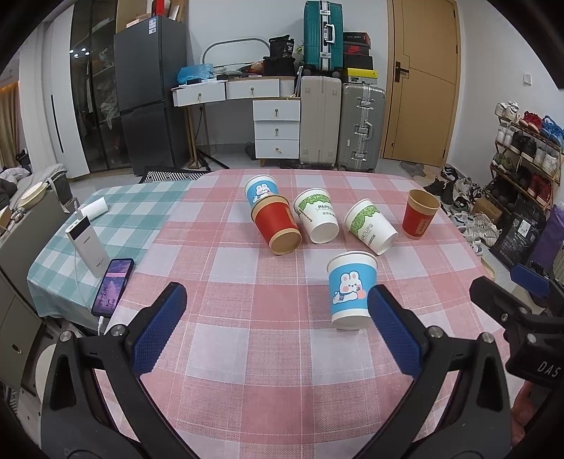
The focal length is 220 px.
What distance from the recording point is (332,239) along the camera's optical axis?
39.4cm

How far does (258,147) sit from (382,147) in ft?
4.598

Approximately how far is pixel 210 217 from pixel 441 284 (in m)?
0.475

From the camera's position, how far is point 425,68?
4.869 feet

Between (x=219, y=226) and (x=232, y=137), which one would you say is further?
(x=232, y=137)

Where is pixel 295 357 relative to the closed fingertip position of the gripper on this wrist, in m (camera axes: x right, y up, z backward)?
(0.023, -0.124, -0.093)

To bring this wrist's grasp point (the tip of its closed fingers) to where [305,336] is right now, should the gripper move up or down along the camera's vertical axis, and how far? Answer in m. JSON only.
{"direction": "down", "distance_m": 0.106}

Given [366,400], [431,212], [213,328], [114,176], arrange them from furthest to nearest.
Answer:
[114,176]
[431,212]
[213,328]
[366,400]

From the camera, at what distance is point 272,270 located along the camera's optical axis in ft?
1.106

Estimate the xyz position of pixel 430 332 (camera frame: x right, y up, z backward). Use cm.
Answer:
(6.2, -4.3, -6.2)

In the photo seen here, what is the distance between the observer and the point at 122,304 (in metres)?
0.267

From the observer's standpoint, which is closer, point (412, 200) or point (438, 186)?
point (412, 200)

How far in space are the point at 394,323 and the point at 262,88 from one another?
1663 mm

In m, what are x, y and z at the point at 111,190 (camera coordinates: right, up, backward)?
(-0.771, 0.158, -0.793)

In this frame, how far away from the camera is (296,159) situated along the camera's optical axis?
173.9 cm

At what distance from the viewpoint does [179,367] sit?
0.204 metres

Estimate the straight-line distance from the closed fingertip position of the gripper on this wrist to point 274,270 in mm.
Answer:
210

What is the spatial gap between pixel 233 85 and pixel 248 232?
4.643 ft

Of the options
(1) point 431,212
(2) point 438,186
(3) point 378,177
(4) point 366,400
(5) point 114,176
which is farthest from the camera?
(5) point 114,176

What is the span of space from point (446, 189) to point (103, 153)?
3.452 meters

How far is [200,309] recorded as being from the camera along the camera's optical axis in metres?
0.276

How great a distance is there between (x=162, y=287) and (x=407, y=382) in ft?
1.241

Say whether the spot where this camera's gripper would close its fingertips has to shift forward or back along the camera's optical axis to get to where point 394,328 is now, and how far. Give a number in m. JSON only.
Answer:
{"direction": "back", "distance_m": 0.053}

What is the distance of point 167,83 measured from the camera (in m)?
1.325

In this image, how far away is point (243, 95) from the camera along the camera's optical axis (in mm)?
1392

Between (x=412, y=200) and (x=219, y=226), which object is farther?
(x=219, y=226)

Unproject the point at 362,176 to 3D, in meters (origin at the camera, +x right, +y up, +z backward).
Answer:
(0.265, 0.147, -0.620)
